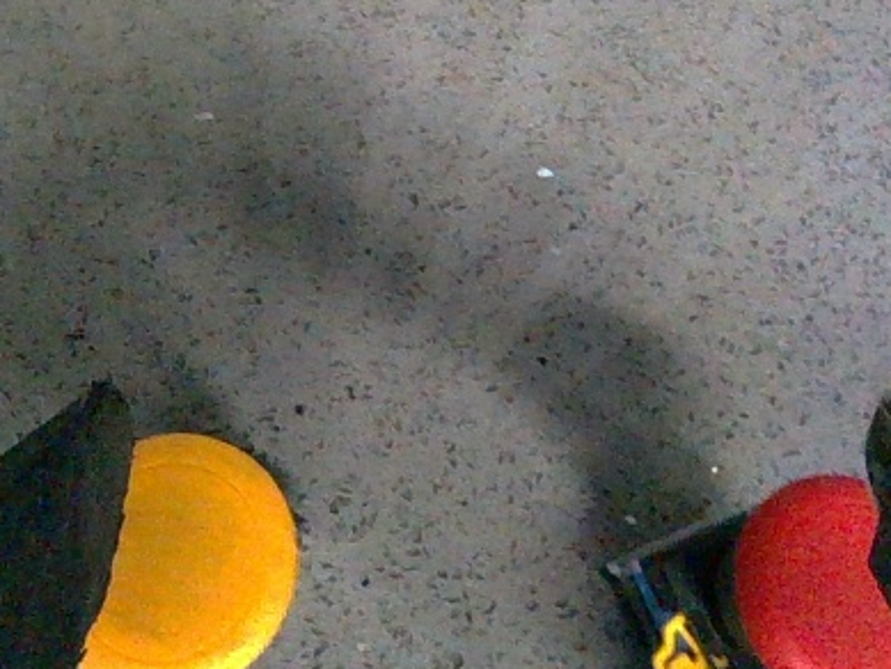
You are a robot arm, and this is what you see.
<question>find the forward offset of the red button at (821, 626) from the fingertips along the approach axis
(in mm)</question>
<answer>roughly 16 mm</answer>
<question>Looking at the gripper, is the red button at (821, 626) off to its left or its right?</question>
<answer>right</answer>
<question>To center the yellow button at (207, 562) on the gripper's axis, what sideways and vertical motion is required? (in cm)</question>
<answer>left: 4.0 cm; down: 4.5 cm</answer>
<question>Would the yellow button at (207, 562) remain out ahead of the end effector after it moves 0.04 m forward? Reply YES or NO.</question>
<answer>NO</answer>
